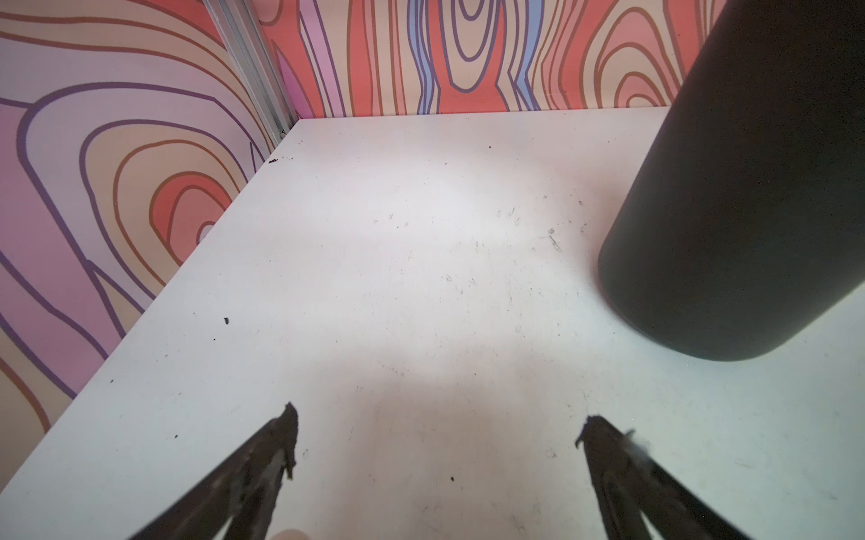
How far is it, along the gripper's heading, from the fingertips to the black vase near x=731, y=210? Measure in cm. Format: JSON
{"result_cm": 5}
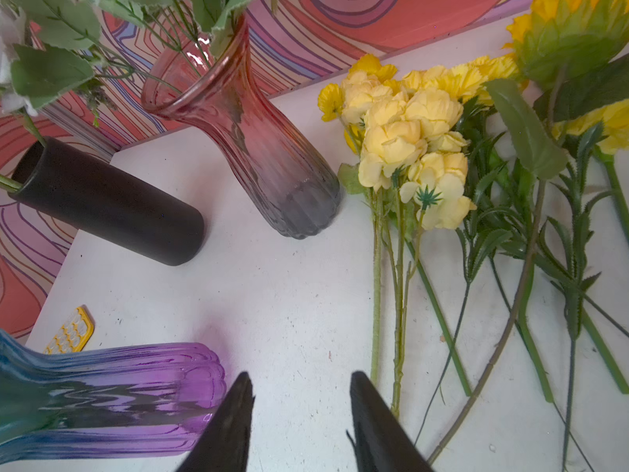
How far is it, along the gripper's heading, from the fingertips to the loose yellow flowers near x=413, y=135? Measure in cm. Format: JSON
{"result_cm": 19}
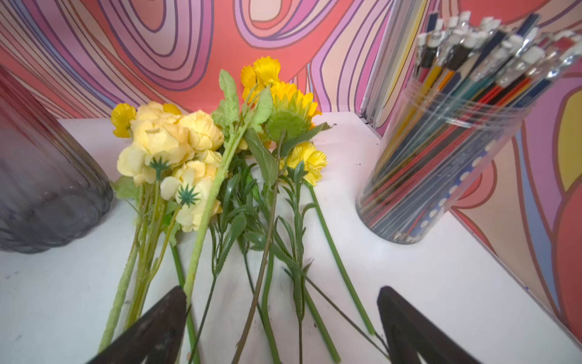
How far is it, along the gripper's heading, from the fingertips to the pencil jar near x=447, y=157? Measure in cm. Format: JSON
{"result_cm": 9}
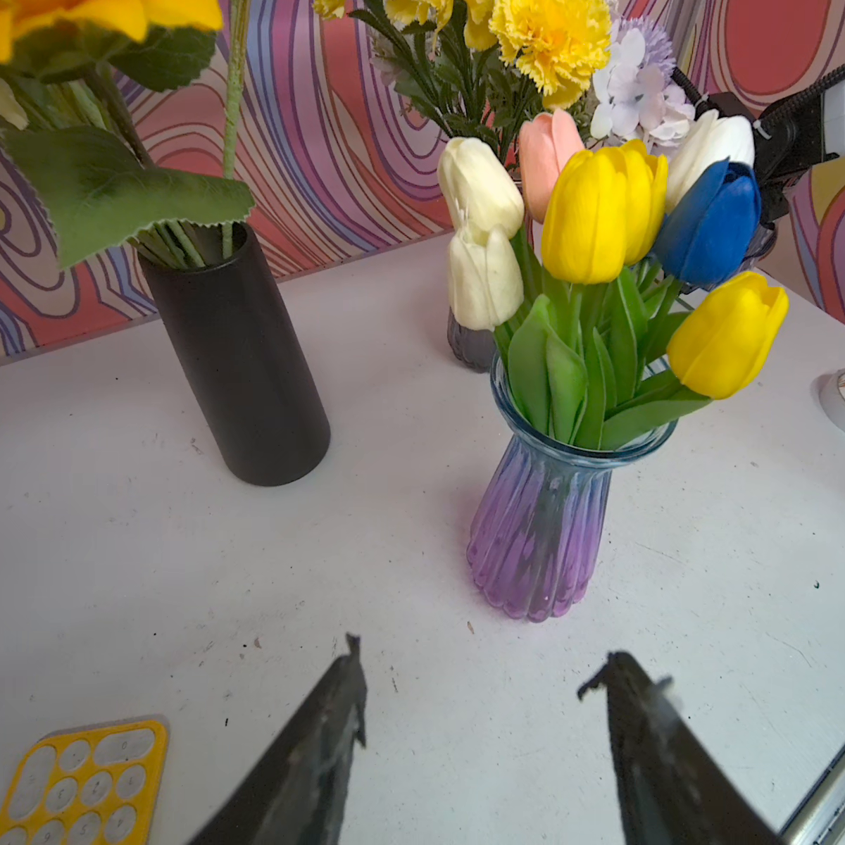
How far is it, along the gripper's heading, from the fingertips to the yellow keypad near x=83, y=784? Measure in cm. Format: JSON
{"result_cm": 10}
